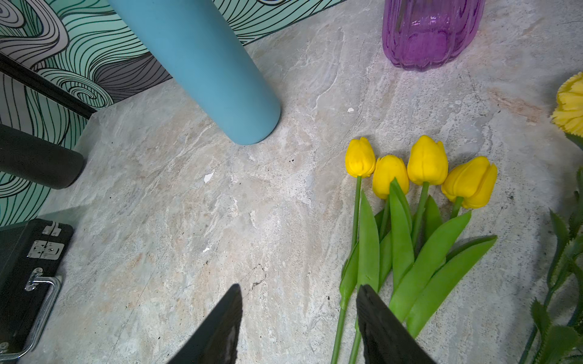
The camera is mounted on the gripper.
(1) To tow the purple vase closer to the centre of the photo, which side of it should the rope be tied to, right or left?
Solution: left
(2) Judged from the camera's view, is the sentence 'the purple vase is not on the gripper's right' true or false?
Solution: false
